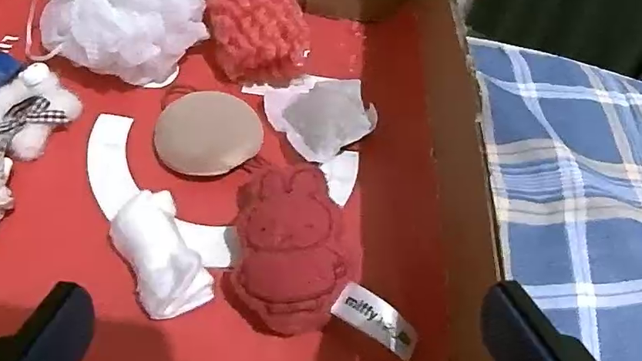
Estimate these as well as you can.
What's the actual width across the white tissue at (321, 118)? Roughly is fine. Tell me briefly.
The white tissue at (321, 118) has a width of 5 centimetres.
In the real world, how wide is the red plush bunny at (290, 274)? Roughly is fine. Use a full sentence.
The real-world width of the red plush bunny at (290, 274) is close to 4 centimetres.
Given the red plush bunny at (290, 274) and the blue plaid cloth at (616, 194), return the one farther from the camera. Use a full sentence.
Of the red plush bunny at (290, 274) and the blue plaid cloth at (616, 194), the one farther from the camera is the blue plaid cloth.
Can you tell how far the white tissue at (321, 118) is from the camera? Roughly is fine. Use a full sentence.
The camera is separated from the white tissue at (321, 118) by 24 centimetres.
